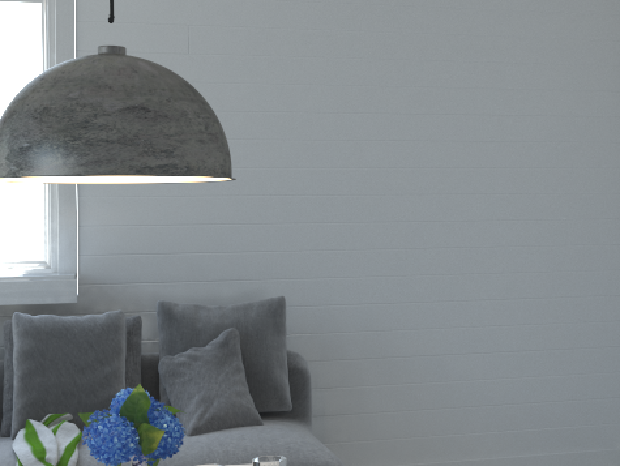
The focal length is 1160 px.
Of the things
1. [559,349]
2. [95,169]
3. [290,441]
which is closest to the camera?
[95,169]

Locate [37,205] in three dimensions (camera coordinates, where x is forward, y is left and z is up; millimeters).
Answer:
(6052, 1372, 141)

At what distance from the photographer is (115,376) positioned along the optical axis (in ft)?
17.8

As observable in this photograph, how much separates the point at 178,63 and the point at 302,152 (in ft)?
2.59

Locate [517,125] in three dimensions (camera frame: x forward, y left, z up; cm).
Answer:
(645, -117, 61)

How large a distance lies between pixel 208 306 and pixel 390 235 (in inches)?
44.6

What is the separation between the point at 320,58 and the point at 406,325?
1.53 meters

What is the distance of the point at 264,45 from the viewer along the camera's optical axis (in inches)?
243

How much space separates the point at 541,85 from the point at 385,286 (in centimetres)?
145

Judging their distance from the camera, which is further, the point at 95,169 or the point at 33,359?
the point at 33,359

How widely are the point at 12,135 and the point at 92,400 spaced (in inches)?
111

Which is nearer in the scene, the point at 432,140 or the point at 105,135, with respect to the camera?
the point at 105,135

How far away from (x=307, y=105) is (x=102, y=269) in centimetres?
136

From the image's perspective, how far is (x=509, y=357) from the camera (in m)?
6.46

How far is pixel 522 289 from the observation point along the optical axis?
6464mm

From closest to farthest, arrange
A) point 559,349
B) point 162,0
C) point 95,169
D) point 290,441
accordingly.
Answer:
point 95,169, point 290,441, point 162,0, point 559,349

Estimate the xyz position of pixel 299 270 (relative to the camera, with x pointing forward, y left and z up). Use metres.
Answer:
(6.23, 0.05, -0.20)

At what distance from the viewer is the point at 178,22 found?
610 cm

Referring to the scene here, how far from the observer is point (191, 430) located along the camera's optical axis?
520 cm

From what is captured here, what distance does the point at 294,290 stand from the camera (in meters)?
6.23

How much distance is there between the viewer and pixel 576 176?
21.4 feet

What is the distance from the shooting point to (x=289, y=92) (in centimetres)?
621

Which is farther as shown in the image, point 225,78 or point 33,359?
point 225,78
